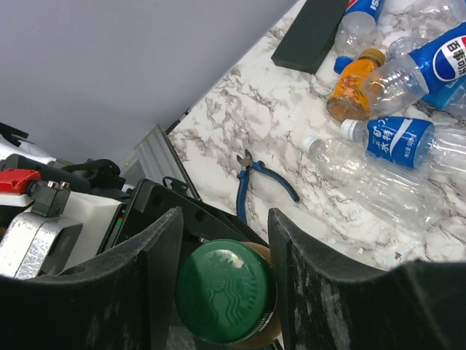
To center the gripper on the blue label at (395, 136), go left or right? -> right
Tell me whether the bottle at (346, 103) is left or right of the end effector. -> right
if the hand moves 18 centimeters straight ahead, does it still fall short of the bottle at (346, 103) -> yes
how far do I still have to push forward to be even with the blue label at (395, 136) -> 194 millimeters
